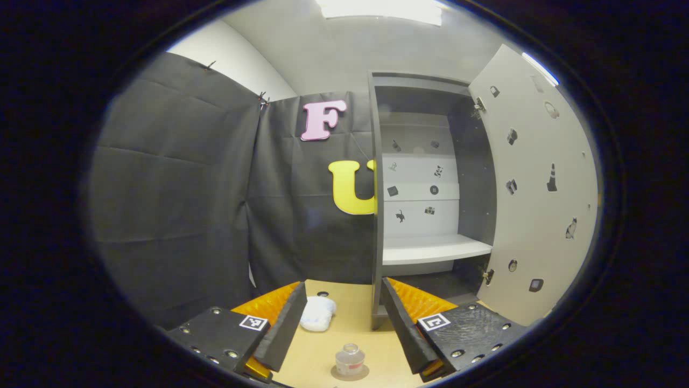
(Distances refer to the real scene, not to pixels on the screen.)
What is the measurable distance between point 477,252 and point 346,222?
81.4cm

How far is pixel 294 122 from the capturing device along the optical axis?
129.5 centimetres

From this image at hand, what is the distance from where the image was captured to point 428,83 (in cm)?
50.9

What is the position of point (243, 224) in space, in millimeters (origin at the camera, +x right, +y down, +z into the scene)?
(-768, 261, 1143)

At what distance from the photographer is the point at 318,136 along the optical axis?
1278 mm

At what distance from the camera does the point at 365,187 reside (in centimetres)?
115.1

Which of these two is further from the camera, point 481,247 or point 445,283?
point 445,283

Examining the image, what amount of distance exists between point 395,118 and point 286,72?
8.288ft

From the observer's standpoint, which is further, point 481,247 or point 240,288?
point 240,288

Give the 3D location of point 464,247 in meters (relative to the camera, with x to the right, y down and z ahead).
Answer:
(0.508, 0.246, 0.554)

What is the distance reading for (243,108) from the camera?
1.176 meters

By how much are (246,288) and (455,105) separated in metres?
1.941

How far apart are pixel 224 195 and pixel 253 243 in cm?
49.9

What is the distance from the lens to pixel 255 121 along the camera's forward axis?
4.355 ft

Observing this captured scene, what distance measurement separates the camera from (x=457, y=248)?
1.822 ft

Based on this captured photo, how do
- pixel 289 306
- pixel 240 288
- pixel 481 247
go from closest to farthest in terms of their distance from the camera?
pixel 289 306 → pixel 481 247 → pixel 240 288

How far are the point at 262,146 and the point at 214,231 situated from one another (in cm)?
85.8

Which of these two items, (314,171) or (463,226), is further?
(314,171)

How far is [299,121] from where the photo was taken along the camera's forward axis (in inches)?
51.08

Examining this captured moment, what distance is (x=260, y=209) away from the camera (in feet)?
4.025

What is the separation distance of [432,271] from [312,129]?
143.4cm

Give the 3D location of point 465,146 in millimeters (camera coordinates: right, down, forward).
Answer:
(616, -277, 667)

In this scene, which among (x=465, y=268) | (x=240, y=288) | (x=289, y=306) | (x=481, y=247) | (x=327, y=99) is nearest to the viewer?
(x=289, y=306)
